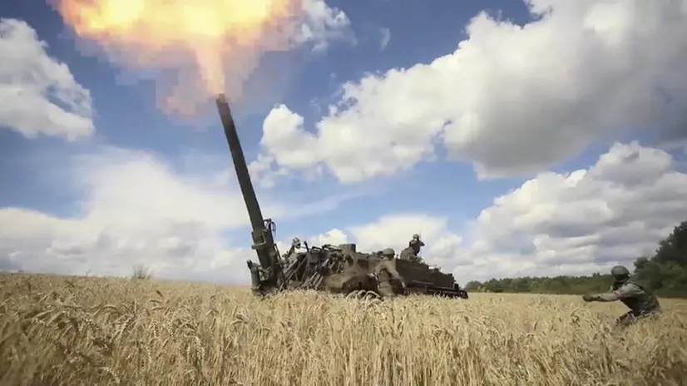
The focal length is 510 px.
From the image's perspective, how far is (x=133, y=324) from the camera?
5.63m

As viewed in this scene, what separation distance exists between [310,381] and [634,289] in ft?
22.6

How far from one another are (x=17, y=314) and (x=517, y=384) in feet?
14.8

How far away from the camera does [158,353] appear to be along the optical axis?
486 cm

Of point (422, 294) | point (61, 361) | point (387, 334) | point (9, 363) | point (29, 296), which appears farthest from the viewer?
point (422, 294)

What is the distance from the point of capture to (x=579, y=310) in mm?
8742

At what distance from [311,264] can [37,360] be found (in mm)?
16034

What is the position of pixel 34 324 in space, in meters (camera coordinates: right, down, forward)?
(-2.28, 0.97, 3.75)

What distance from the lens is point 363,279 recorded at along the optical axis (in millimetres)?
17438

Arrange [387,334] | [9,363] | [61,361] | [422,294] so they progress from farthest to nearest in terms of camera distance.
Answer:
[422,294], [387,334], [61,361], [9,363]

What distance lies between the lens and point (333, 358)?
210 inches

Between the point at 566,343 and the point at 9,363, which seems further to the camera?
the point at 566,343

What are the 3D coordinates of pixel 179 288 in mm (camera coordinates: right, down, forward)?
(-6919, 4011, 21391)

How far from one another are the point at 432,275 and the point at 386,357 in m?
16.9

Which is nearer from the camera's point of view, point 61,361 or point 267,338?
point 61,361

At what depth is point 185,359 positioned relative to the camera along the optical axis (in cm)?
503

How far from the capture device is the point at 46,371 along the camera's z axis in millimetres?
3461

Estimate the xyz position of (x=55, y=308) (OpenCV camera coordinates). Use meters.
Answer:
(-2.25, 0.90, 3.96)

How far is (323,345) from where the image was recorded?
18.5 ft

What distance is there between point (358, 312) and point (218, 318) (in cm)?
171

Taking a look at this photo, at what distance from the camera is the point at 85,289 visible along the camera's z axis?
33.5ft

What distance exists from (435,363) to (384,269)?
11.4 meters
